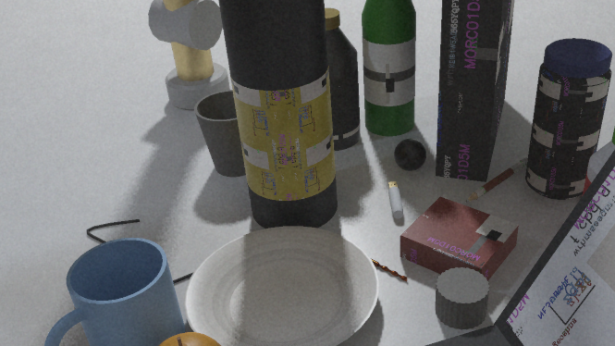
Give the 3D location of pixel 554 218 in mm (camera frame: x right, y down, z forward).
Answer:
(240, 44, 652)

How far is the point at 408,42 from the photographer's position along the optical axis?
2.442 ft

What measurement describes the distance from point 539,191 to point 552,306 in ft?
0.706

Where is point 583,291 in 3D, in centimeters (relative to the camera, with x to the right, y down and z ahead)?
(19.2, 8.3, 46.4)

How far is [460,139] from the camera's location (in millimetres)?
693

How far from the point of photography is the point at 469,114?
674mm

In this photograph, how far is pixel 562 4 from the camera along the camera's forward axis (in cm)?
110.7

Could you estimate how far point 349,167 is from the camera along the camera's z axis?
0.754m

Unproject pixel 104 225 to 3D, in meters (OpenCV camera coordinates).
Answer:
(-0.204, 0.053, 0.697)

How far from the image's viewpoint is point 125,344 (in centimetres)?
50.7

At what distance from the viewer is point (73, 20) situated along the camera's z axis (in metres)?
1.197

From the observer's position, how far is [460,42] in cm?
63.6

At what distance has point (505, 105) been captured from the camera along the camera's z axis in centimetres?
84.5
